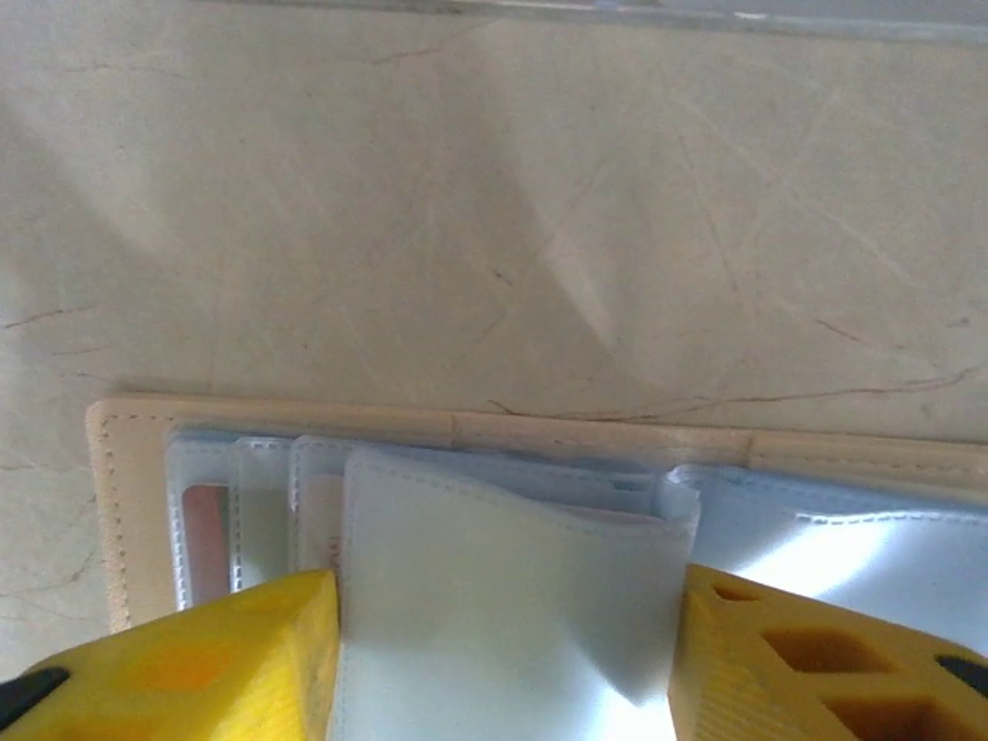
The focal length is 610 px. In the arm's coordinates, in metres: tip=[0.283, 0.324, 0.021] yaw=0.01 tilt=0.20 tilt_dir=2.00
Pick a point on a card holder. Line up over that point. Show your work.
Card holder: at (510, 527)
Going straight down, the gripper lands at: (496, 601)
Gap right in the image ≈ 0.003 m
Gap up in the image ≈ 0.019 m
Image right, in the arm's axes = (cos(yaw), sin(yaw)) = (cos(0.01), sin(0.01)) = (1.000, 0.010)
Image up, in the arm's axes = (-sin(yaw), cos(yaw)) = (-0.010, 1.000)
Move = gap right × image right + gap up × image up = 0.003 × (1.000, 0.010) + 0.019 × (-0.010, 1.000) = (0.003, 0.019) m
Goal = tip + move = (0.283, 0.324) + (0.003, 0.019) = (0.286, 0.343) m
Length of the move = √(0.003² + 0.019²) = 0.019 m
Lined up already (within 0.02 m)? 0.019 < 0.02, so yes
